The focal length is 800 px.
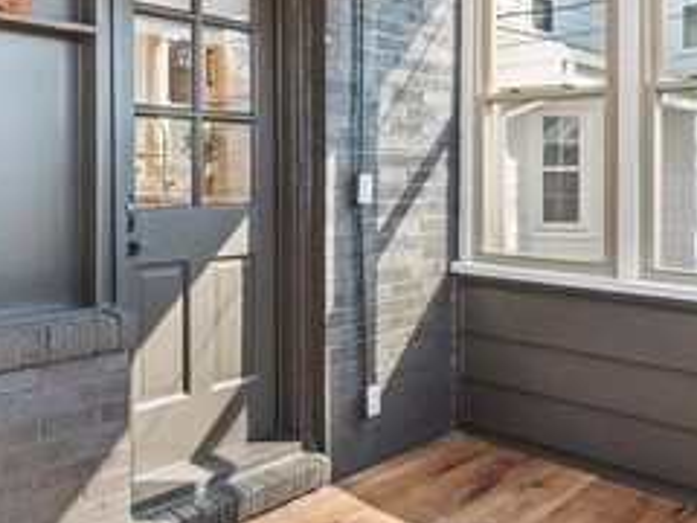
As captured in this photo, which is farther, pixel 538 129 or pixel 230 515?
pixel 538 129

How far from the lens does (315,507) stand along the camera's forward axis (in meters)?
3.21

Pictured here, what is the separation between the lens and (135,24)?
2702 millimetres

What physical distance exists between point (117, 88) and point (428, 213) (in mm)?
1784

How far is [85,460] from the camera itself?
8.16ft

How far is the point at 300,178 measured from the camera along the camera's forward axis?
10.8 feet

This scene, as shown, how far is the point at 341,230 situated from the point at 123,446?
4.19 feet

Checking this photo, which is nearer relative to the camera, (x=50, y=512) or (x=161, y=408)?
(x=50, y=512)

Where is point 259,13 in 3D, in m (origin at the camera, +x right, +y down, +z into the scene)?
(-0.37, -1.03, 3.17)

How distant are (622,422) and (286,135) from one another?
1859 mm

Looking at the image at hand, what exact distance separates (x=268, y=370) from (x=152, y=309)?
2.26 feet

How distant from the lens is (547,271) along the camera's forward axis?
371 cm

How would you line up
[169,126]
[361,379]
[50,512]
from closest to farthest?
[50,512] < [169,126] < [361,379]

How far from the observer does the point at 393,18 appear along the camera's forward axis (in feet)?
11.6

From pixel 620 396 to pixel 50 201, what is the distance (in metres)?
2.43

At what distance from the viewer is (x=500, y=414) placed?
391cm

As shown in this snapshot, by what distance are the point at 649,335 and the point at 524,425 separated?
76 cm

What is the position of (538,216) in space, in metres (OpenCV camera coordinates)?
(0.90, -0.23, 3.85)

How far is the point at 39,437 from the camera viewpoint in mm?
2363

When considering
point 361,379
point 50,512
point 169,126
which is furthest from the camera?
point 361,379

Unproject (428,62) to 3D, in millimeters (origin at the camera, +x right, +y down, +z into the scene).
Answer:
(374, -962, 3745)

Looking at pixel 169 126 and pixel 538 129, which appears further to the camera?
pixel 538 129

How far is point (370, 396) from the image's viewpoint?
140 inches
